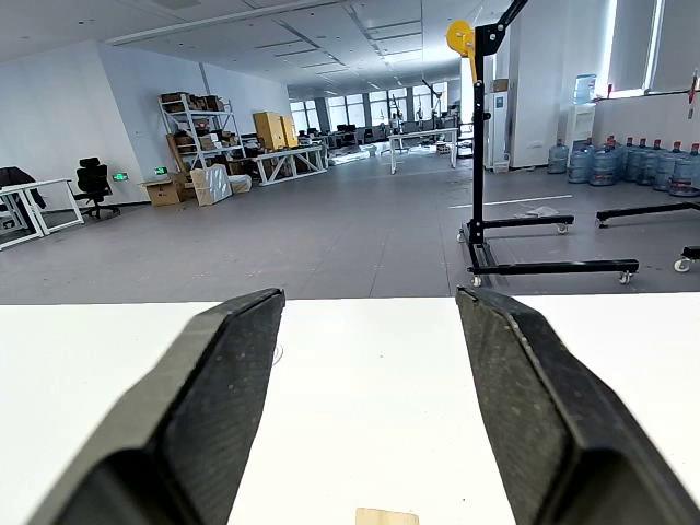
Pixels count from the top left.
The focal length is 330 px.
From the camera's point of view, is the spot at (92, 497) more than 4.4in away?
No.
Measure the straight-line distance from the spot at (386, 359) to the spot at (51, 407). Report lengths in inches. No need to be exact.
12
Where along the depth axis is the spot at (241, 431), counting from the camera (inches)? No need to be exact.
3
Check whether the distance from the camera to the spot at (668, 330) exceeds 5in.
Yes.
Let me know the depth of the spot at (386, 359). Report lengths in inches. No need to be exact.
12
Straight-line distance, the spot at (668, 330) to the spot at (92, 497) (inches)? No need to be exact.
15
